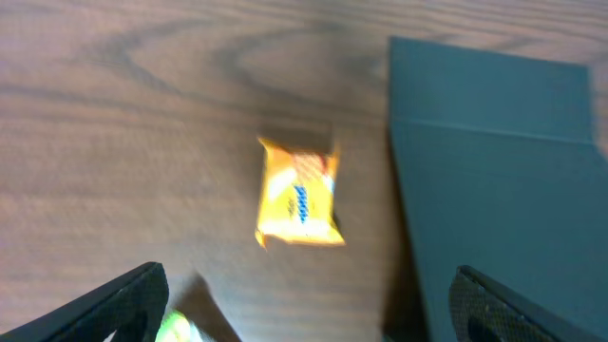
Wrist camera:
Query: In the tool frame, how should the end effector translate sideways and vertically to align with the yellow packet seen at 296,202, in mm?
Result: left by 6; down by 39
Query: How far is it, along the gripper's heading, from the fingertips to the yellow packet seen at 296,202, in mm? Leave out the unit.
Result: 109
